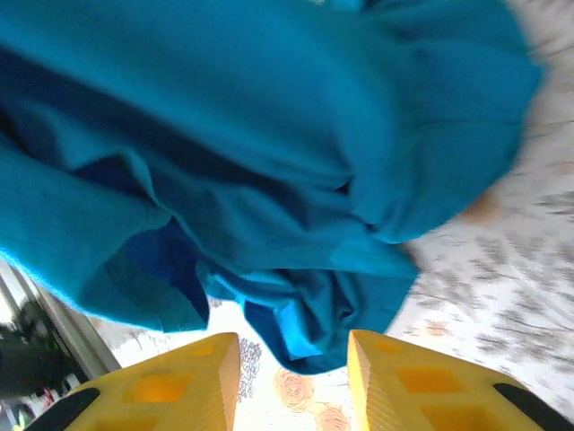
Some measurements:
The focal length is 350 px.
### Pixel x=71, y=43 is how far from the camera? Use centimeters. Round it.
The camera sees pixel x=71, y=43 at a depth of 13 cm.

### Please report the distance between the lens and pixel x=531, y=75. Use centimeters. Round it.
The estimated depth of pixel x=531, y=75 from the camera is 22 cm.

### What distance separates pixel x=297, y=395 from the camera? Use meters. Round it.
From the viewpoint of this photo, pixel x=297, y=395 is 0.28 m away.

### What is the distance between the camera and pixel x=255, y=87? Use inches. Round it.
The distance between the lens and pixel x=255, y=87 is 7 in.

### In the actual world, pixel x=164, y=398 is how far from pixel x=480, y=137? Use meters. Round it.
The real-world distance between pixel x=164, y=398 and pixel x=480, y=137 is approximately 0.24 m.

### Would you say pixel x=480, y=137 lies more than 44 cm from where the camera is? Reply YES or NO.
NO

